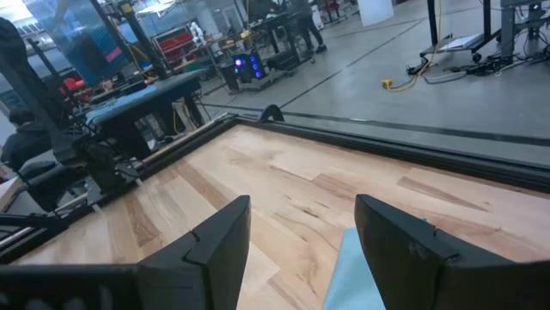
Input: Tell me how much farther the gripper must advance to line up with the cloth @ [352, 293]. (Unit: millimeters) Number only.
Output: 89
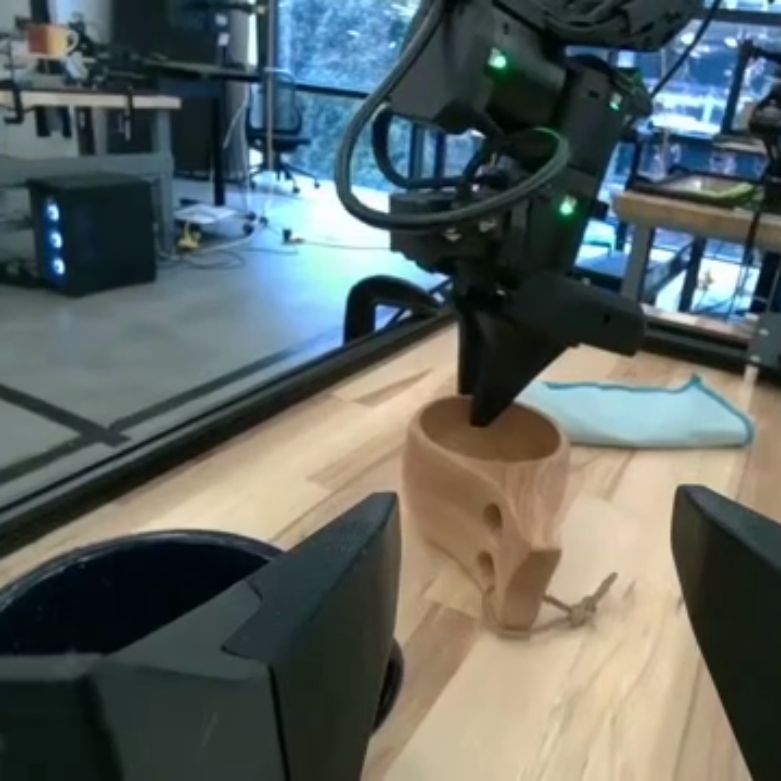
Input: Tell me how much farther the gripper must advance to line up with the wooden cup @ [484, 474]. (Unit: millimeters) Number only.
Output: 216
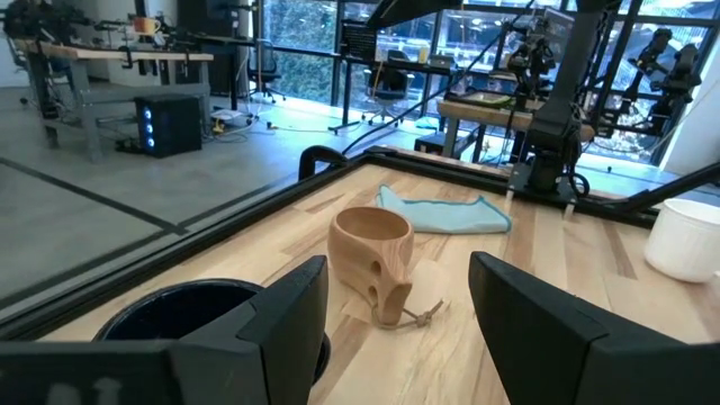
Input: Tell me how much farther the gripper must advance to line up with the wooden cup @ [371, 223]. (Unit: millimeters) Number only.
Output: 302
